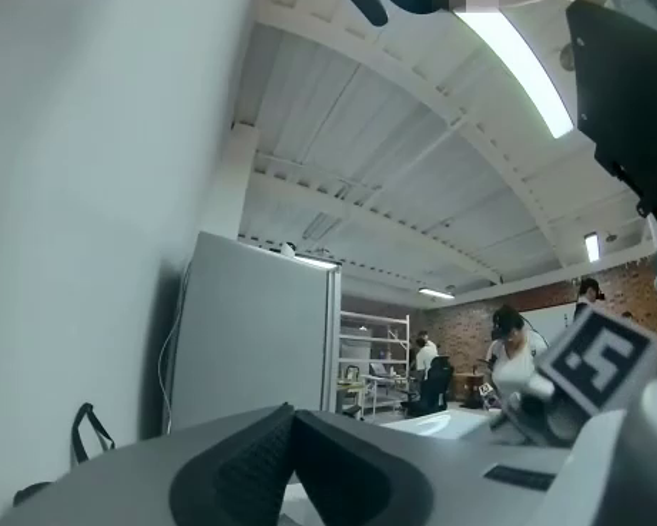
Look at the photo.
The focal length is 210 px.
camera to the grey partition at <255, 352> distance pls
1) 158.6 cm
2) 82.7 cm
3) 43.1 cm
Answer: 2
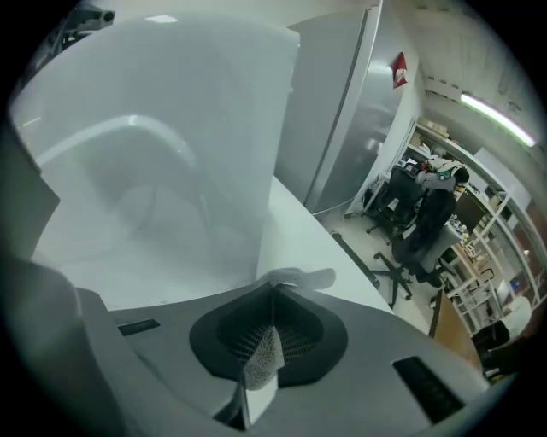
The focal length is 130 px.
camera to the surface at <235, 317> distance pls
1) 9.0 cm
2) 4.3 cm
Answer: 1
